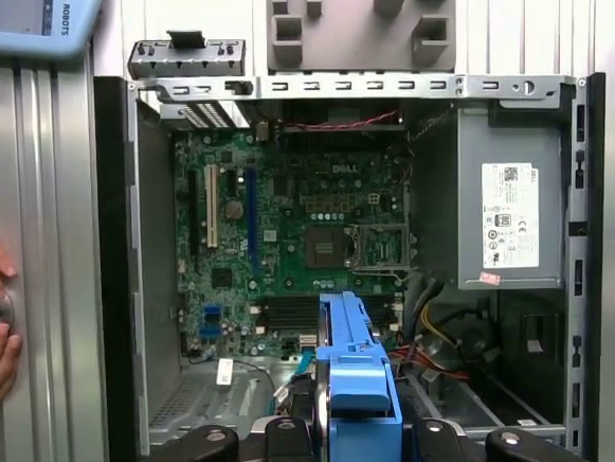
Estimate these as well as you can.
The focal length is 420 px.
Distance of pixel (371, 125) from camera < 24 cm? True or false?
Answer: False.
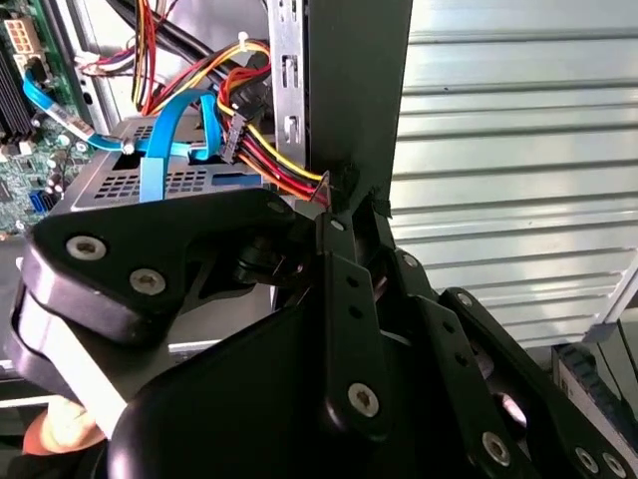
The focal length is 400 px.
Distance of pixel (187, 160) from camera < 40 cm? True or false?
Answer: True.
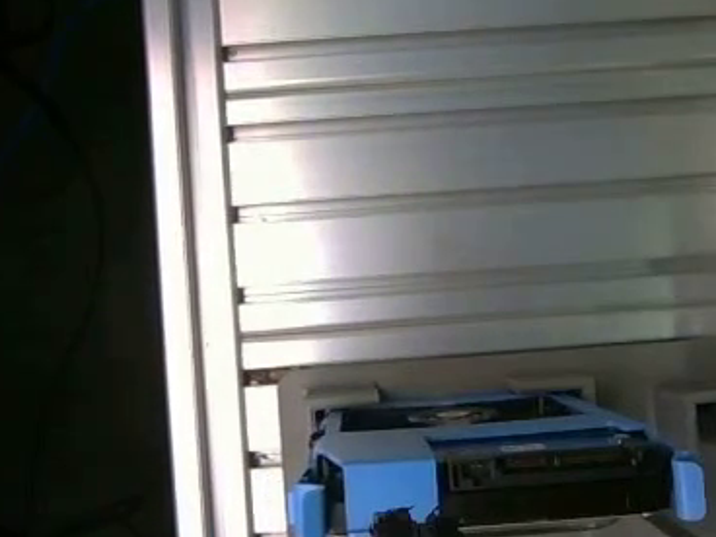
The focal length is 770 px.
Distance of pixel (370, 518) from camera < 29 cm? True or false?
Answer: True.
